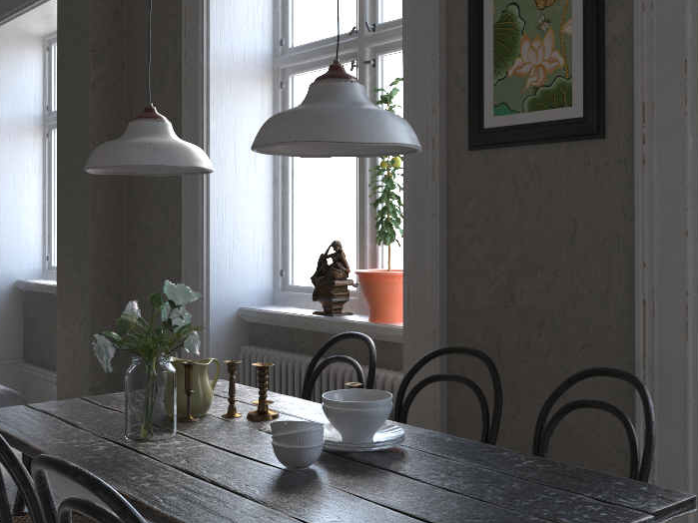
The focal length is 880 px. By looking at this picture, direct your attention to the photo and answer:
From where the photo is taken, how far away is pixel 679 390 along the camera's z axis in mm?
2317

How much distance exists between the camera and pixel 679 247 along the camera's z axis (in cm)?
230

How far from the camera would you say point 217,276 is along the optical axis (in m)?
4.23

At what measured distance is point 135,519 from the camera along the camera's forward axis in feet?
4.42

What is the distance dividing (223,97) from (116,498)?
10.2ft

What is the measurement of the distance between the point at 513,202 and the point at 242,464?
1.21 m

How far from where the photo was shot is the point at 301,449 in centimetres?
202

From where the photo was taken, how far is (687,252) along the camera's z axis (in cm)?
228

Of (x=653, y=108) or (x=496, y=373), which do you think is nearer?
(x=653, y=108)

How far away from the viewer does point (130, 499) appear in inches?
73.2

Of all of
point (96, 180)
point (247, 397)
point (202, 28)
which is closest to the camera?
point (247, 397)

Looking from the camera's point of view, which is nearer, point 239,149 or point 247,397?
point 247,397

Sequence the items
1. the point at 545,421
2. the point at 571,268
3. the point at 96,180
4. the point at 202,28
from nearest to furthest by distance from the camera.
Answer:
the point at 545,421
the point at 571,268
the point at 202,28
the point at 96,180

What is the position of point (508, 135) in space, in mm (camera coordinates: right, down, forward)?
(501, -396, 2747)

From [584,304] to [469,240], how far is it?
488 millimetres

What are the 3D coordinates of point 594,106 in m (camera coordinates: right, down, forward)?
(0.70, -0.44, 2.50)

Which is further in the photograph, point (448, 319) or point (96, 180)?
point (96, 180)

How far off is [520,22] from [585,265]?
2.58 feet

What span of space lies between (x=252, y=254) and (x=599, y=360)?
86.4 inches

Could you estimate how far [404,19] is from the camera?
10.1ft

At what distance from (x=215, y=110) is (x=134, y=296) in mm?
1221

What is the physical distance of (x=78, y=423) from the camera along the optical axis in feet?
8.40

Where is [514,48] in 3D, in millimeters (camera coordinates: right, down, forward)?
(519, -668, 2733)
